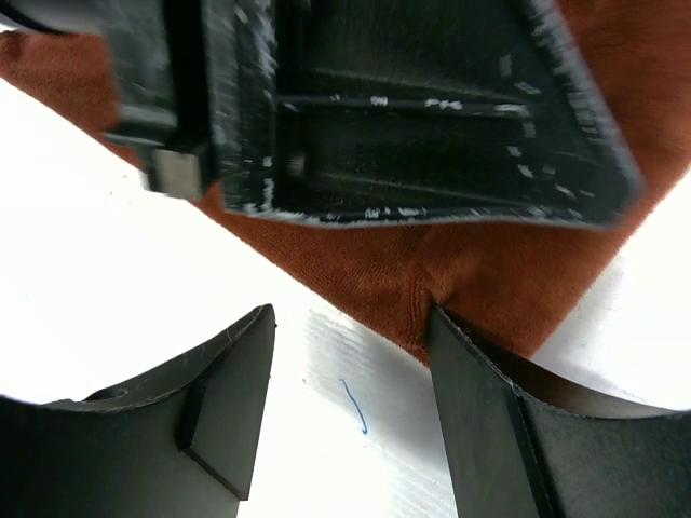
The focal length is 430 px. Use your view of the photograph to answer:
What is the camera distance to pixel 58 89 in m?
0.21

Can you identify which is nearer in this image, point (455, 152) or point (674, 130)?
point (455, 152)

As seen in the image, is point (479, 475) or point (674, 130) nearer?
point (479, 475)

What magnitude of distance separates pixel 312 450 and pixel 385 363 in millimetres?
55

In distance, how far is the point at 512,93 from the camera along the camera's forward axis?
0.08 m

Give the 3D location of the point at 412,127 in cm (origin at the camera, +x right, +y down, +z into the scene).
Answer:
(1.2, -2.7, 8.3)

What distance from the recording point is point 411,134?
0.08 m

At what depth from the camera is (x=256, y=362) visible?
4.79 inches

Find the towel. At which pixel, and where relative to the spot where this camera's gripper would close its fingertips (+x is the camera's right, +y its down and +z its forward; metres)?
[486, 270], offset (0.043, -0.016, -0.016)

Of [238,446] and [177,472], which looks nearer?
[177,472]

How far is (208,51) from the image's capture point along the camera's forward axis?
66 mm

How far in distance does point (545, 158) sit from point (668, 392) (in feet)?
0.30

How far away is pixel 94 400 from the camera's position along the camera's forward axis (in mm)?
70

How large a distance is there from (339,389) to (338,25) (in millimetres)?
141

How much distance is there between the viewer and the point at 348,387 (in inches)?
6.95

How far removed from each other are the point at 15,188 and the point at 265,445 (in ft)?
0.85

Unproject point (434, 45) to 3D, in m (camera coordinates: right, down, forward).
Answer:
(0.014, -0.039, 0.074)

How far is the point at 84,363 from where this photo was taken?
0.852 ft
